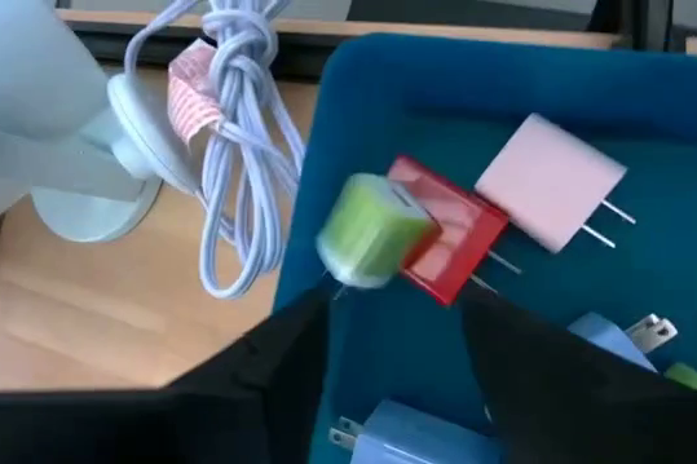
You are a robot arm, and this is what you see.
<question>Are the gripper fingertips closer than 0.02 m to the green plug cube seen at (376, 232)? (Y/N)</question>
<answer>N</answer>
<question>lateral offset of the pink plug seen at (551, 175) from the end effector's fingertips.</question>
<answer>0.062 m right</answer>
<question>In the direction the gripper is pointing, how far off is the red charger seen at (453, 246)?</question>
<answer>0.066 m</answer>
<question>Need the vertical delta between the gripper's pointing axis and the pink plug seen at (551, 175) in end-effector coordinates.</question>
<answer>0.019 m up</answer>
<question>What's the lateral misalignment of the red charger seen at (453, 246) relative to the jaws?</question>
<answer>0.028 m right</answer>
